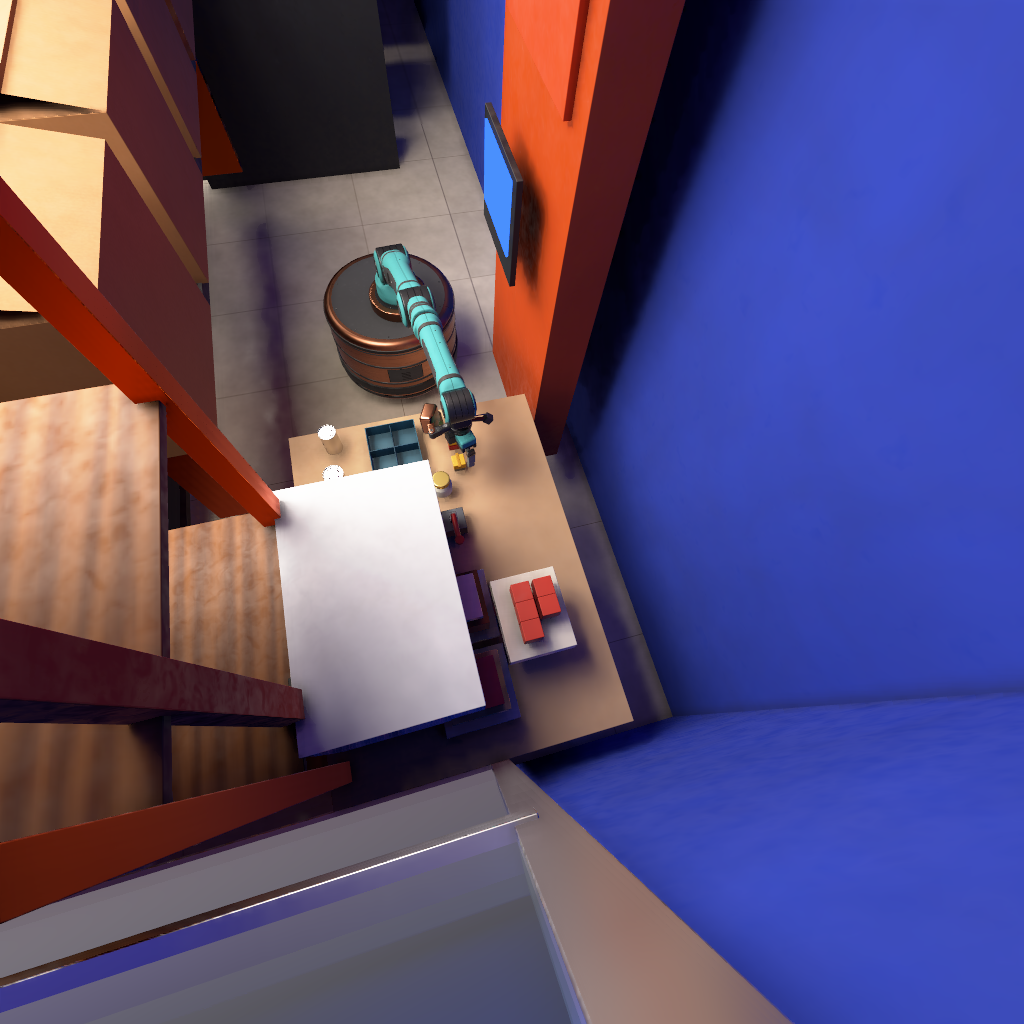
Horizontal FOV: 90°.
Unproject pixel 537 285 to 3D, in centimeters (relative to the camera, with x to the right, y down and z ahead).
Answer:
(7.8, -68.8, 155.0)

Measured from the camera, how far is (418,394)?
8.446 ft

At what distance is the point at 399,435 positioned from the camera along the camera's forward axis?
1702 mm

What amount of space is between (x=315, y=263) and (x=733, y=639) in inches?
116.26

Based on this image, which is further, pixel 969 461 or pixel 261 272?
pixel 261 272

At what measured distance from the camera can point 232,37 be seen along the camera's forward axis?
255.8 centimetres

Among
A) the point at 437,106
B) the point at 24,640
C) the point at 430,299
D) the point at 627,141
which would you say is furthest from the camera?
the point at 437,106

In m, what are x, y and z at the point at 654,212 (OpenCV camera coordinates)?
(0.397, -0.835, 1.422)

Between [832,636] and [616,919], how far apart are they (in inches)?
43.70

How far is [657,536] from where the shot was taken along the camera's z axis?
187.0 centimetres

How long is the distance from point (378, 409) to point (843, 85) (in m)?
2.17

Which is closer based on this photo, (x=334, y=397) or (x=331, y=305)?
(x=331, y=305)

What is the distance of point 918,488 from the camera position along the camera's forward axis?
0.84 metres

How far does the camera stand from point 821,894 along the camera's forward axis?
34.1cm

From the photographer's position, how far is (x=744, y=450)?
1266 mm

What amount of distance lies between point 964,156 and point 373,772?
1618mm

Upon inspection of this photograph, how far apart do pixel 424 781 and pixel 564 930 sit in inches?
48.27

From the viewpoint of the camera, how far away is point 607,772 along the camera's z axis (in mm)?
1132

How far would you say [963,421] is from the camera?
0.75 m

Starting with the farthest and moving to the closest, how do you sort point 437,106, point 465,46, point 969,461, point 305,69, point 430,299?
point 437,106
point 465,46
point 305,69
point 430,299
point 969,461

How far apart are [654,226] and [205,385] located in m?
1.32

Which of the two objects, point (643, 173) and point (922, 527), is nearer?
point (922, 527)

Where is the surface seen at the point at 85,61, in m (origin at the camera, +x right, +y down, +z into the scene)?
(-1.020, -1.077, 1.220)
